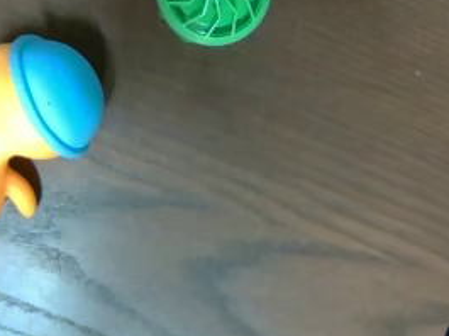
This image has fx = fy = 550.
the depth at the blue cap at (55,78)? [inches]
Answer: 8.5 inches.
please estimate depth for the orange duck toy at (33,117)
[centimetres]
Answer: 21.3 centimetres.
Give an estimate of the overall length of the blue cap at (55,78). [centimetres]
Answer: 5.0 centimetres.
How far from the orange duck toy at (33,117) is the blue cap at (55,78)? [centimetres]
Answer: 1.8 centimetres.
